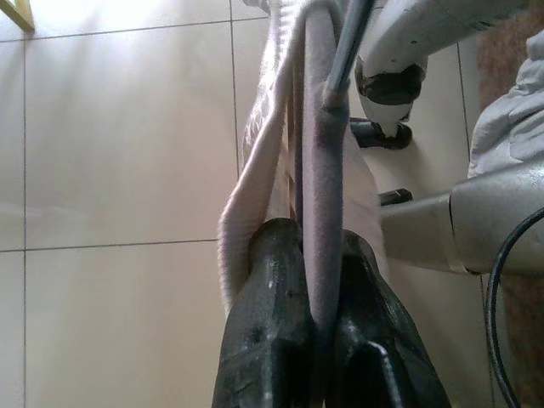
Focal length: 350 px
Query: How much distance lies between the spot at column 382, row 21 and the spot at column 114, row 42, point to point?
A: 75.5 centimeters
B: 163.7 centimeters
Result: A
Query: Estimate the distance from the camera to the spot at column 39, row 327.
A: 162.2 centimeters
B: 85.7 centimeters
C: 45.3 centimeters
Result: B
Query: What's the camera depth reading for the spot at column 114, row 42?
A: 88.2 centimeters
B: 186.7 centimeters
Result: A
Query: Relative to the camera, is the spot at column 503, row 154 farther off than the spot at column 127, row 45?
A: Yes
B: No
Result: B
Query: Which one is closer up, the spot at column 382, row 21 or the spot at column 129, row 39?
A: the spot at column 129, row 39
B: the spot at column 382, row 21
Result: B
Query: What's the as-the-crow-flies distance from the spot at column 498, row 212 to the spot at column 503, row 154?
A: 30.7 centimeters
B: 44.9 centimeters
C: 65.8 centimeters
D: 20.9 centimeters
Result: B
